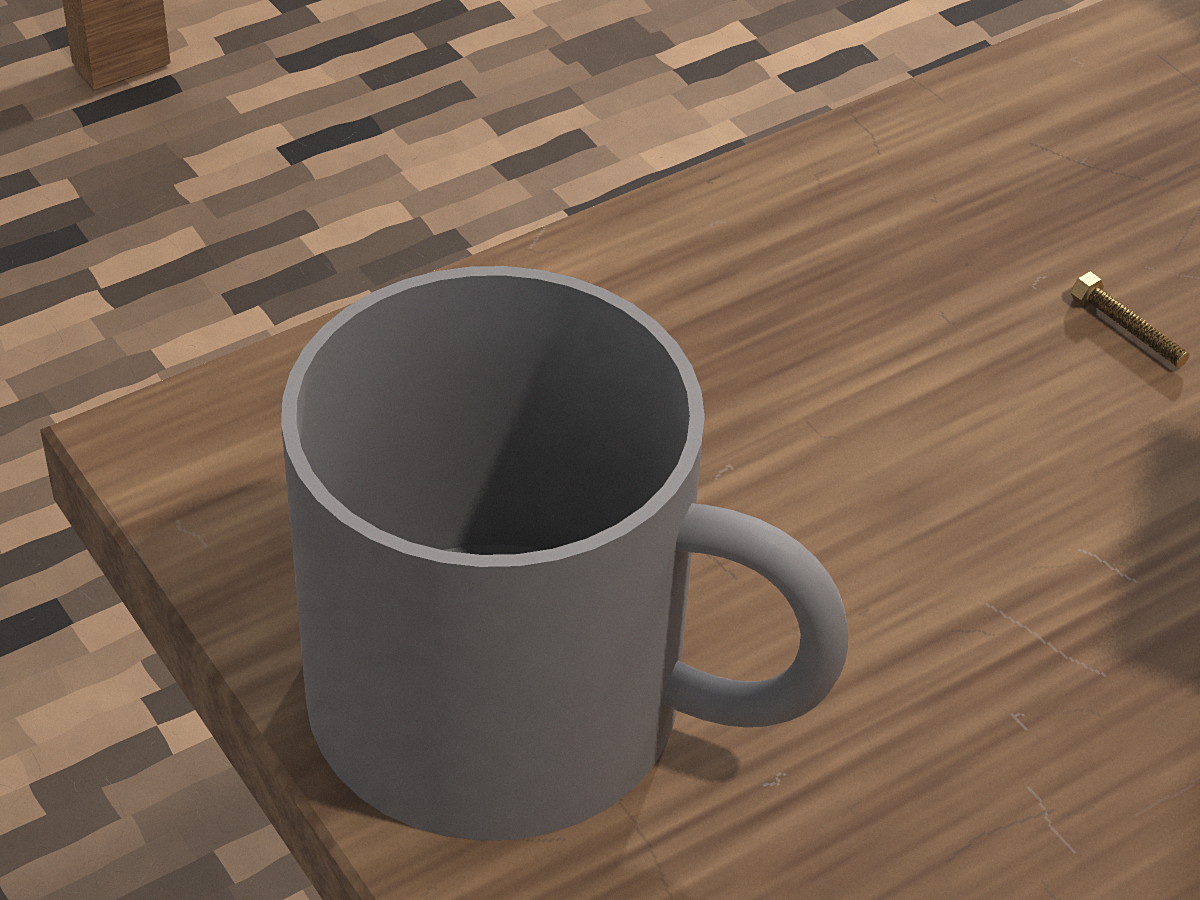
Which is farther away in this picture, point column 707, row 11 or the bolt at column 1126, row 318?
point column 707, row 11

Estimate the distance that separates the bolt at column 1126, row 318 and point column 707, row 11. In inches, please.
about 58.1 inches

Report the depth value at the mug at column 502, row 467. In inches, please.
about 21.6 inches

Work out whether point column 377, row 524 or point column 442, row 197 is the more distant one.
point column 442, row 197

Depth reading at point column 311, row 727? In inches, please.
about 21.0 inches

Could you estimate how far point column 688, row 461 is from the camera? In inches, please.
about 18.5 inches

